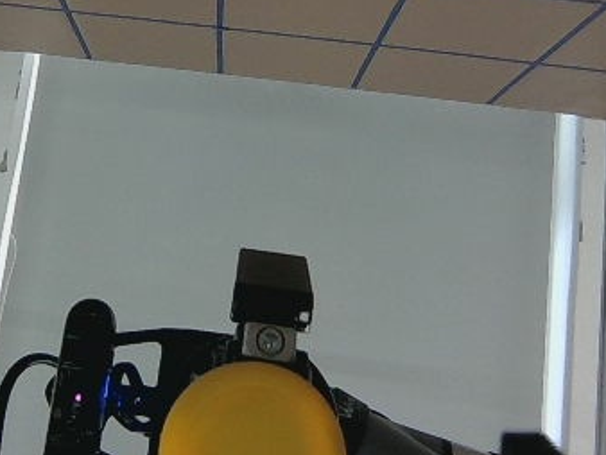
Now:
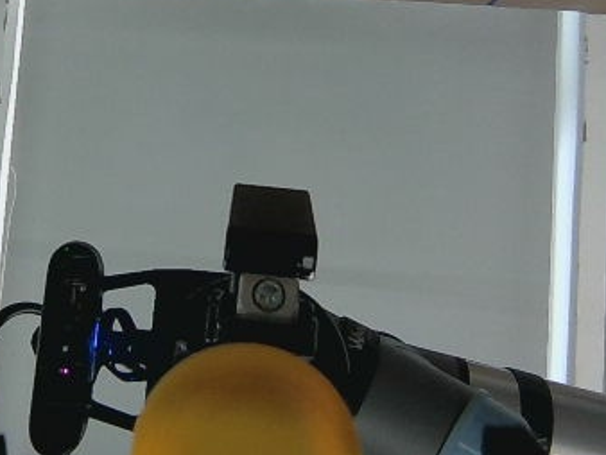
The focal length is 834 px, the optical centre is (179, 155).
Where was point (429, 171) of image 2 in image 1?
[426, 261]
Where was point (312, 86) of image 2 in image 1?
[314, 172]
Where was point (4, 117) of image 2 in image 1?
[9, 184]
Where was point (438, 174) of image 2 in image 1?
[435, 265]
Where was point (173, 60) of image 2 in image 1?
[178, 138]
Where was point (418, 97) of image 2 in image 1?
[417, 188]
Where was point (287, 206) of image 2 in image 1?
moved
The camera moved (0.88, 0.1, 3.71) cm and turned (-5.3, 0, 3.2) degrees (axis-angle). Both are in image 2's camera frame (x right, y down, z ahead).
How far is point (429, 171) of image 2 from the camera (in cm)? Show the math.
In image 1: (426, 261)
Lens distortion: small
Without the rotation = (426, 261) rotated by (5.3, 0, -3.2) degrees = (428, 170)
Disparity in x = 428 - 429 = -1 px, too small to triangulate
Estimated depth ~ 242.1 cm
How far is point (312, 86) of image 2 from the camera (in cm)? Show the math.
In image 1: (314, 172)
Lens distortion: small
Without the rotation = (314, 172) rotated by (5.3, 0, -3.2) degrees = (313, 87)
Disparity in x = 313 - 312 = 1 px, too small to triangulate
Estimated depth ~ 247.4 cm
